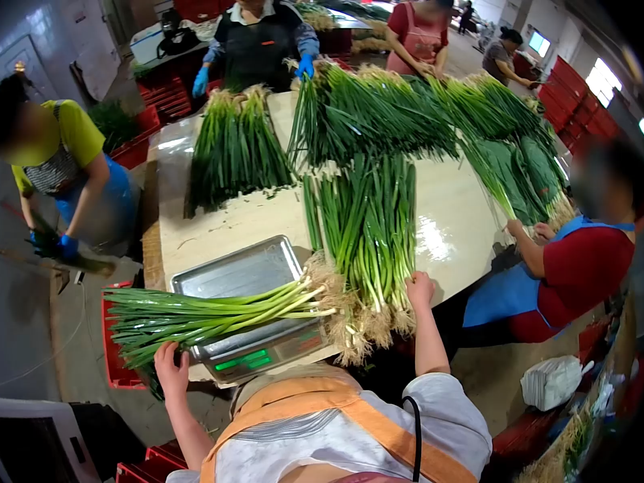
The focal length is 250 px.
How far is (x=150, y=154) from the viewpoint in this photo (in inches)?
36.50

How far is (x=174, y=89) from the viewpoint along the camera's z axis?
187.2 cm

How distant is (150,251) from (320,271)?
623 millimetres

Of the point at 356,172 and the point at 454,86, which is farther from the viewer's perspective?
the point at 454,86

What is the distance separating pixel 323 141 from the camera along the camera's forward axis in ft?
3.08

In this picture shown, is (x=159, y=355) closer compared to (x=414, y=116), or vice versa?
(x=159, y=355)

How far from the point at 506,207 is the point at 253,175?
116.9 centimetres

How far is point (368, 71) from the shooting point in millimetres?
1228

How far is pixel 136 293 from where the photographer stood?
0.51 metres

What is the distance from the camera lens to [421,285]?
626 millimetres

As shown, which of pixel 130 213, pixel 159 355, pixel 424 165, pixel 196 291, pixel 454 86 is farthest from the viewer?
pixel 454 86

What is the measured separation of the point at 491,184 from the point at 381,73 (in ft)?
2.81

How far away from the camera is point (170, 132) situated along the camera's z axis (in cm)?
99.9

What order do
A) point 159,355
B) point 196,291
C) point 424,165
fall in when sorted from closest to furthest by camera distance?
point 159,355 → point 196,291 → point 424,165

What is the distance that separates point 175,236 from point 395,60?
5.687 ft

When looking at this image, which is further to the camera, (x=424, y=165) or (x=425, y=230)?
(x=424, y=165)

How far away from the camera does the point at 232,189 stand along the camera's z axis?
0.82 meters

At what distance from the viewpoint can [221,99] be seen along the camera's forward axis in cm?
104.1

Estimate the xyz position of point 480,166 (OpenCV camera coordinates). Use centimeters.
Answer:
(82.7, -37.5, 105.2)

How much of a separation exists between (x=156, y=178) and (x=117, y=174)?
0.19 metres

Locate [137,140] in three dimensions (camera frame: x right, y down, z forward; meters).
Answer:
(-1.649, -0.935, 1.654)

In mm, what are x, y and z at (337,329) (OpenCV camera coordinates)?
(47, 243, 661)

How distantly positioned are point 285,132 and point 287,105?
229mm
